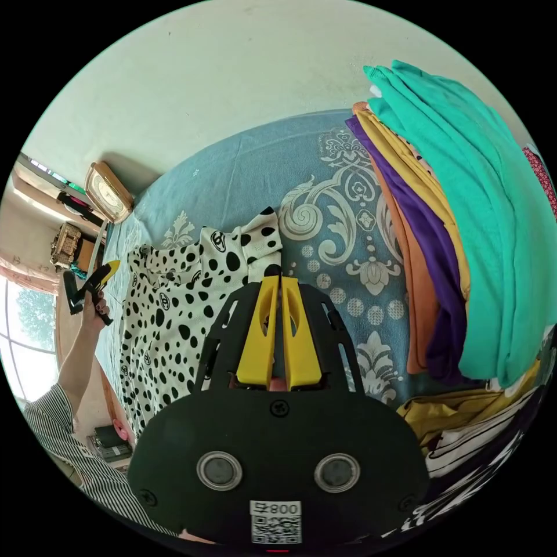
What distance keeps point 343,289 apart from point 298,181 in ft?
0.709

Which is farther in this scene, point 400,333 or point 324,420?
point 400,333

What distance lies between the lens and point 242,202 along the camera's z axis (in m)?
0.316

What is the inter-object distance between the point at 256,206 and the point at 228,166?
0.203m

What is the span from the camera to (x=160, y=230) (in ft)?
1.445

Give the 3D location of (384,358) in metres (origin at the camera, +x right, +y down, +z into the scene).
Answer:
(0.136, 0.098, 0.170)

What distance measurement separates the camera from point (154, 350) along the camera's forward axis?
0.337 metres

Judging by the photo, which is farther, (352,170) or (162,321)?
(162,321)

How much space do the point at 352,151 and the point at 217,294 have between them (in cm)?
39.4

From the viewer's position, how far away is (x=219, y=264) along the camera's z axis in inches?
11.54

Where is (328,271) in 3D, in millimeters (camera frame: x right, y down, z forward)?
(71, -15, 224)

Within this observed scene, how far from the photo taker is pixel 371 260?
0.201 m

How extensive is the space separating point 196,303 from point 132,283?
0.360m

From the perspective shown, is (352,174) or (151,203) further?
(151,203)

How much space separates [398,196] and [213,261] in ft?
1.027

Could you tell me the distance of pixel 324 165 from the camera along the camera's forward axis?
10.37 inches

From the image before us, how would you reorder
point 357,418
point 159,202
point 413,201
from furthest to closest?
point 159,202
point 413,201
point 357,418

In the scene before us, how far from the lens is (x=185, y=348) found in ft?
0.974

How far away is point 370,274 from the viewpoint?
19.9 cm

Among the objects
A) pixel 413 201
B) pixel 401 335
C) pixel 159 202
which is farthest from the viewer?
pixel 159 202

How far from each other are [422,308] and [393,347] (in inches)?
3.07

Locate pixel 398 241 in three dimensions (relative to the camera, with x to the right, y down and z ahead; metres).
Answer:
(0.162, -0.055, 0.182)

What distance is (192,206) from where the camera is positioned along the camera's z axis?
1.270ft
